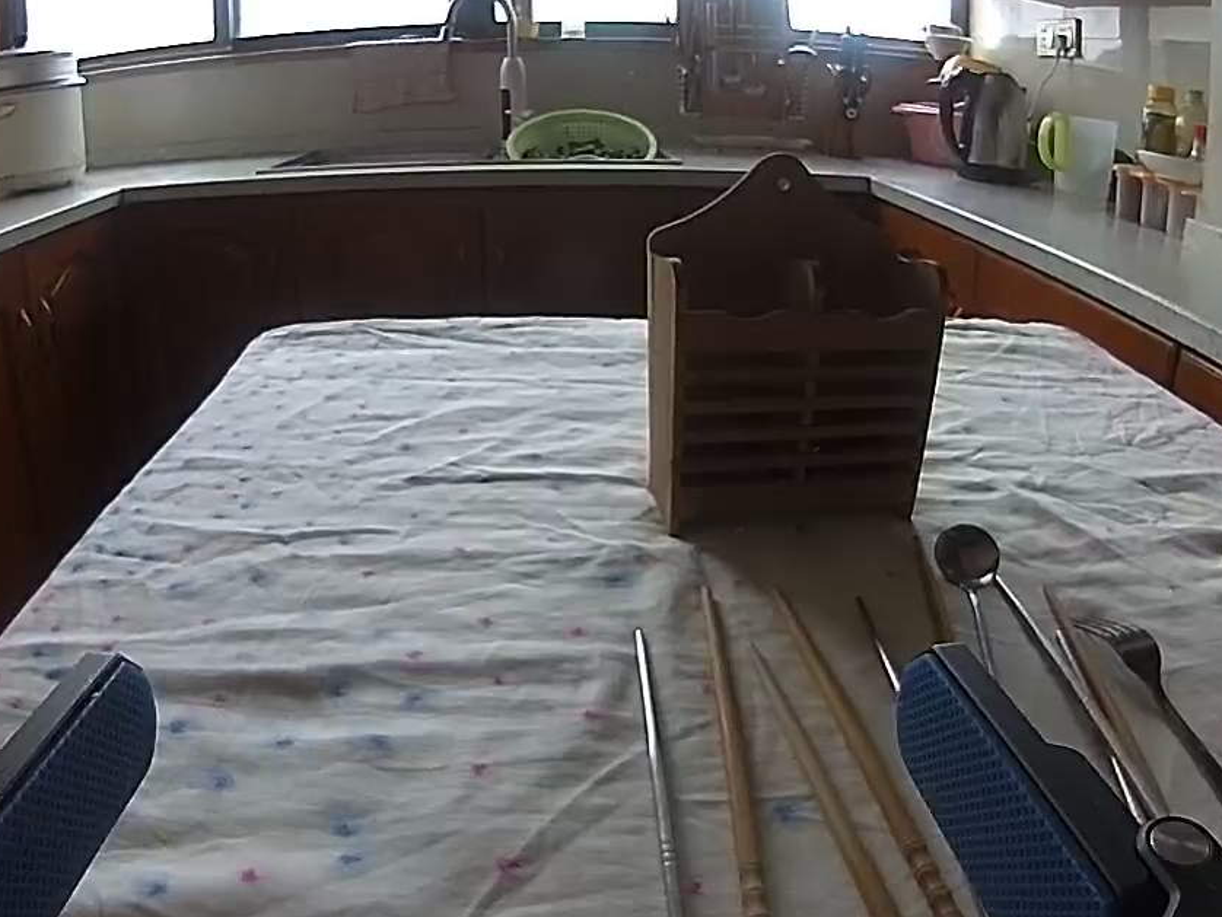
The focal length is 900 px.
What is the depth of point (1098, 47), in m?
1.49
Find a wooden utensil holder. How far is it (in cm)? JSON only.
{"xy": [794, 372], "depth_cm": 42.7}
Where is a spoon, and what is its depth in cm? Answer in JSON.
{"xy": [976, 569], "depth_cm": 39.0}
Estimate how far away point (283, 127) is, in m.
2.10
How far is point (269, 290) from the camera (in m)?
1.66
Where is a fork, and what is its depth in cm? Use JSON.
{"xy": [1155, 707], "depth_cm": 28.5}
